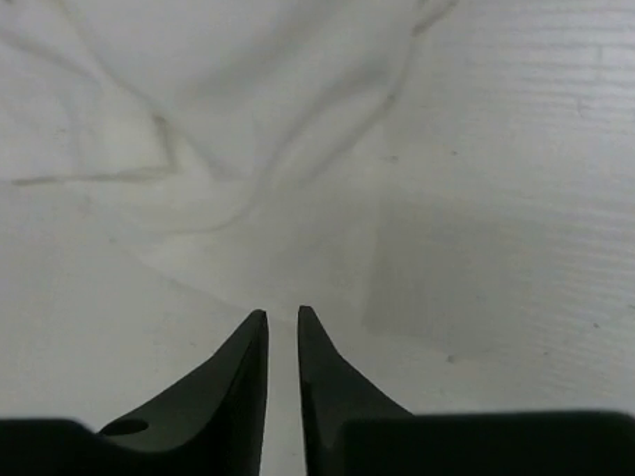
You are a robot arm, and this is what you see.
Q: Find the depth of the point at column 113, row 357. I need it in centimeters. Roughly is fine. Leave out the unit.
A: 24
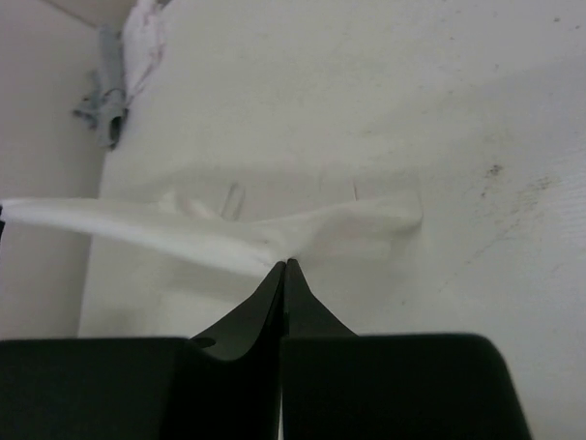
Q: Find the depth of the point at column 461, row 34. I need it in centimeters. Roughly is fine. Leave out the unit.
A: 29
